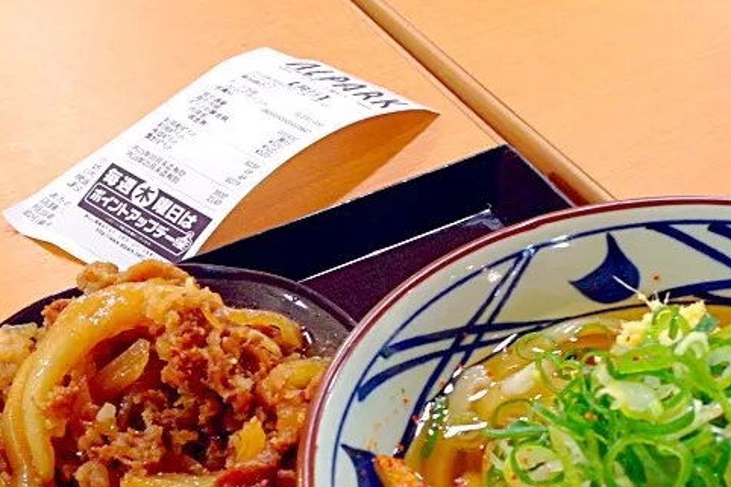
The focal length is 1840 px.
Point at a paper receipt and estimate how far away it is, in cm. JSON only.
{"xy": [196, 158], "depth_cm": 53.9}
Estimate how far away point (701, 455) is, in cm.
37.7
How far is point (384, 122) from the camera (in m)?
0.554
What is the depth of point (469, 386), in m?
0.432
